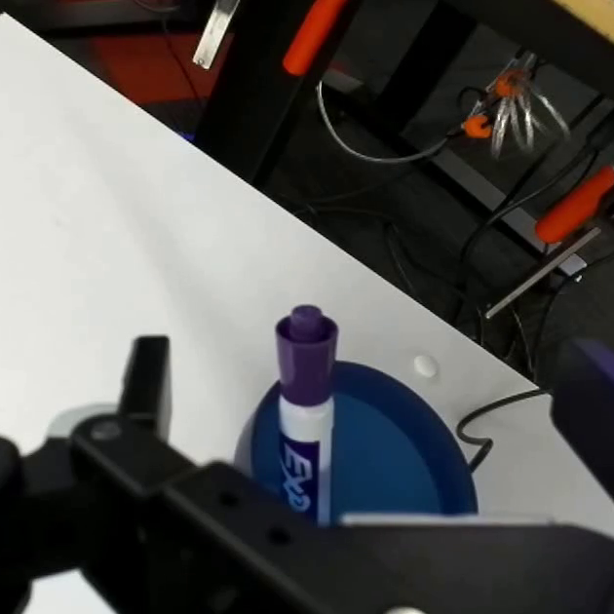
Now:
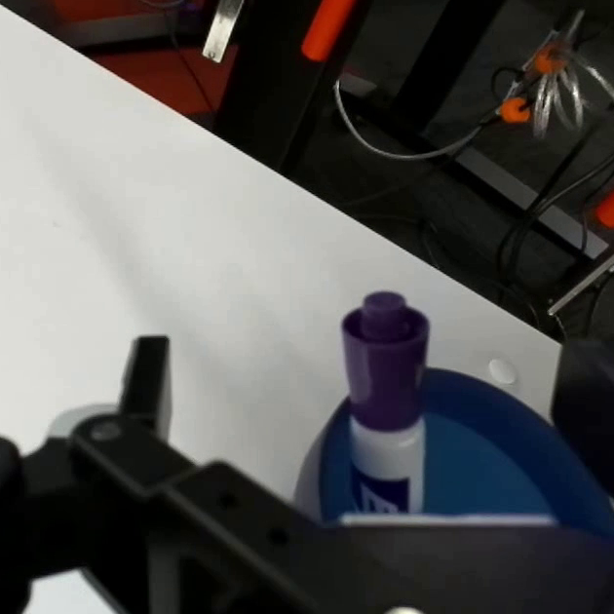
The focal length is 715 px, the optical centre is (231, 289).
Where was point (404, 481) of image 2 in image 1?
[316, 443]
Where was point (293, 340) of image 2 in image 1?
[252, 331]
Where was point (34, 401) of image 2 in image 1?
[37, 370]
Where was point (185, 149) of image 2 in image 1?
[171, 161]
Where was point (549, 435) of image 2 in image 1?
[435, 419]
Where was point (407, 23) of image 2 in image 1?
[396, 22]
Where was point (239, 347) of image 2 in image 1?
[206, 335]
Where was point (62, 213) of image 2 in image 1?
[64, 214]
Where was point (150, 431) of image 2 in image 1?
on the gripper
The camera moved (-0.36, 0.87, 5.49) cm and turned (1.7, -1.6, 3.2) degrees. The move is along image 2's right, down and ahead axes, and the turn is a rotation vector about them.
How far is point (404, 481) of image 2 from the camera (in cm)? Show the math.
Same point in image 1: (316, 443)
Lens distortion: small
With the camera's turn undone = (316, 443) rotated by (-1.7, 1.6, -3.2) degrees = (346, 460)
Parallax in x = 346 − 404 = -58 px
Pixels from centre = 346 − 231 = 115 px
Depth = (focal length × move right − pixels from centre × move ahead) / parallax = (715 × (-0.36) − 115 × 5.49) / (-58) = (-257.4 − 631.35) / (-58) = -888.75 / (-58) = 15.3 cm
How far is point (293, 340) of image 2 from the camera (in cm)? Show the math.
Same point in image 1: (252, 331)
Lens distortion: small
With the camera's turn undone = (252, 331) rotated by (-1.7, 1.6, -3.2) degrees = (275, 351)
Parallax in x = 275 − 293 = -18 px
Pixels from centre = 275 − 231 = 44 px
Depth = (focal length × move right − pixels from centre × move ahead) / parallax = (715 × (-0.36) − 44 × 5.49) / (-18) = (-257.4 − 241.56) / (-18) = -498.96 / (-18) = 27.7 cm
